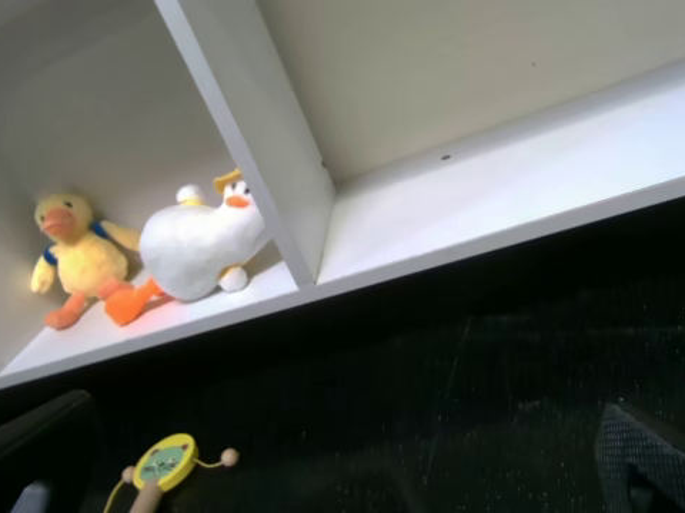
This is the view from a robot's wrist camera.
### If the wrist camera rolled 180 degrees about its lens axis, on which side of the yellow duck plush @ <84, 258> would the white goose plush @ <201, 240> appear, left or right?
left

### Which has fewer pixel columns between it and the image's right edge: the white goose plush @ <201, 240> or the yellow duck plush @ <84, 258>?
the white goose plush

